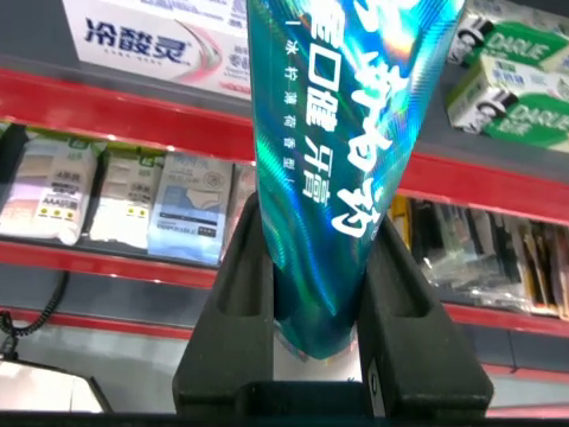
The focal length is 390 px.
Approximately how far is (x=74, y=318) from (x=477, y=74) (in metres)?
1.034

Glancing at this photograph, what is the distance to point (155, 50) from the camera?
281mm

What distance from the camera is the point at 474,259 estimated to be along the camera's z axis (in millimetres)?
759

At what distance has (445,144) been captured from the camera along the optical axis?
0.337m

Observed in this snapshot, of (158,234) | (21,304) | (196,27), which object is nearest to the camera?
(196,27)

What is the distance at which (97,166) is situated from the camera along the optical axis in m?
0.697

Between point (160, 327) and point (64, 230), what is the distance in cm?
46.8

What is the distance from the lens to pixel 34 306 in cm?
94.5

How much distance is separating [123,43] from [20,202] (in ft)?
1.617

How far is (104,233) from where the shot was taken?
648mm

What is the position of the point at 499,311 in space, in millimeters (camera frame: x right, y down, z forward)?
(430, 196, 778)

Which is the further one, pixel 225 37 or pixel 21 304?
pixel 21 304

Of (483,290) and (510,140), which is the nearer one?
(510,140)

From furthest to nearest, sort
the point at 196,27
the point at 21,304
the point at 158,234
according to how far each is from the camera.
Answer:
the point at 21,304
the point at 158,234
the point at 196,27

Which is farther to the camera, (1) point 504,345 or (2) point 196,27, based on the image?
(1) point 504,345

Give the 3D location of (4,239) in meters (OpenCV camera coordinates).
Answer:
(-0.460, 0.042, 0.624)

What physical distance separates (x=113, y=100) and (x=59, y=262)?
479mm

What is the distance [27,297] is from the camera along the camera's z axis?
945mm

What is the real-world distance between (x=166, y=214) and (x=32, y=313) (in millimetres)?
569

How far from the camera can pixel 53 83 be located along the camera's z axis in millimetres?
284

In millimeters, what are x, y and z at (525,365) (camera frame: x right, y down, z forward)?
(732, 463, 1182)

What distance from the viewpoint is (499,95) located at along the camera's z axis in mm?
307

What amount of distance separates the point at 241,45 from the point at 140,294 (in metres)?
0.888
